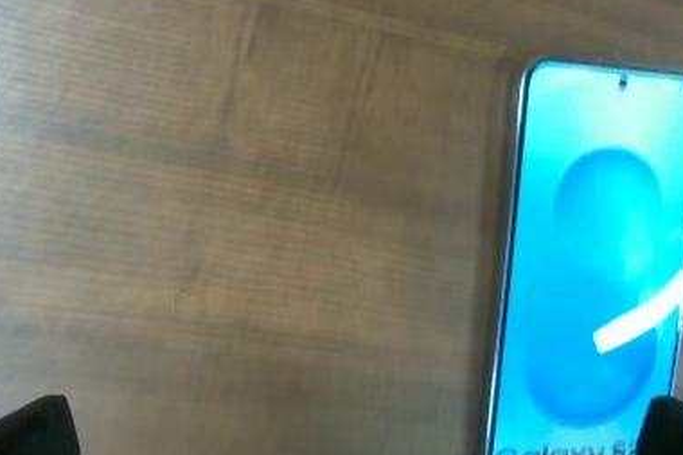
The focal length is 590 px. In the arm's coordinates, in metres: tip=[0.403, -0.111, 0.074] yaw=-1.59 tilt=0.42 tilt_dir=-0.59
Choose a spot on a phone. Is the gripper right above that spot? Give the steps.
Phone: pixel (612, 121)
Spot straight below the gripper: (294, 302)
Gap right in the image ≈ 0.102 m
Gap up in the image ≈ 0.056 m
Image right, in the arm's axes = (cos(yaw), sin(yaw)) = (cos(-1.59), sin(-1.59)) = (-0.019, -1.000)
Image up, in the arm's axes = (-sin(yaw), cos(yaw)) = (1.000, -0.019)
Move = gap right × image right + gap up × image up = 0.102 × (-0.019, -1.000) + 0.056 × (1.000, -0.019) = (0.054, -0.103) m
Goal = tip + move = (0.403, -0.111) + (0.054, -0.103) = (0.457, -0.214) m
Length of the move = √(0.054² + (-0.103)²) = 0.116 m
Lined up (within 0.02 m)? 0.116 ≥ 0.02, so no
